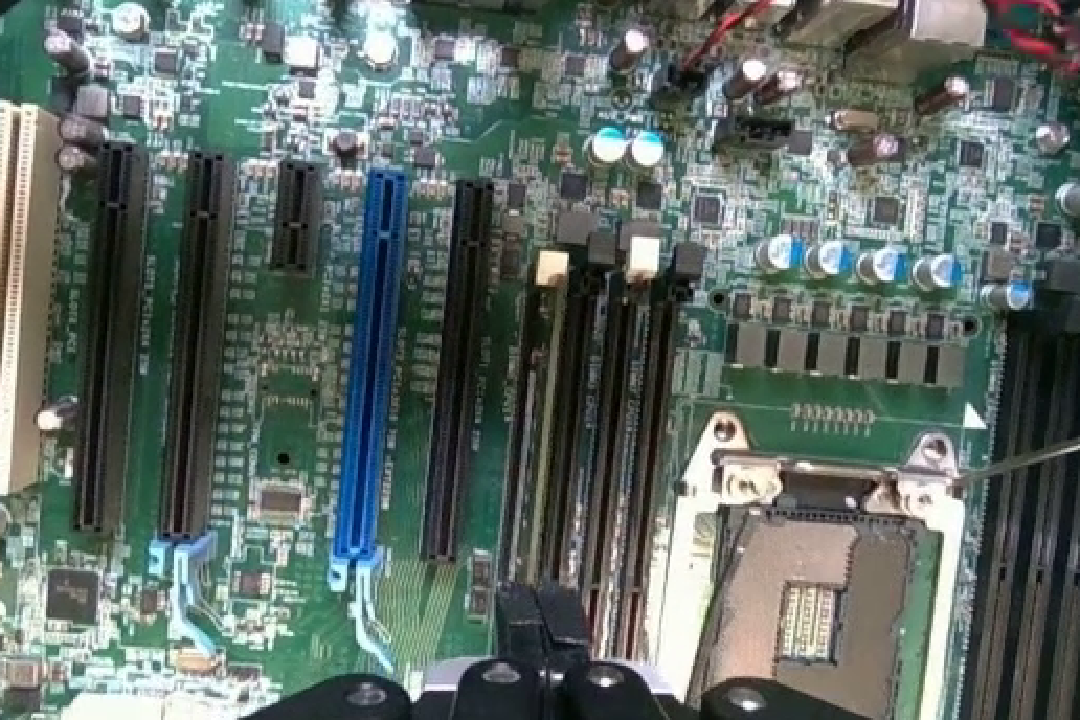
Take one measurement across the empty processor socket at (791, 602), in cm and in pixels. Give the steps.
Real size ≈ 4.9 cm
Edge pixels: (718, 589), (898, 621)
Size in the image = √((898 - 718)² + (621 - 589)²) = 183 px
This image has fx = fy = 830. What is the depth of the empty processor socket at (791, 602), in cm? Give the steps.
Distance from the camera = focal length · real size / size in the image = 830 · 4.9 / 183 = 22.2 cm
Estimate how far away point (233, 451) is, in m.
0.199
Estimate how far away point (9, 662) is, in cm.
19.7
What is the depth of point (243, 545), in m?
0.201
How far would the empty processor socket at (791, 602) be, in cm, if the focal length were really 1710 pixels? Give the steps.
Distance from the camera = focal length · real size / size in the image = 1710 · 4.9 / 183 = 45.8 cm
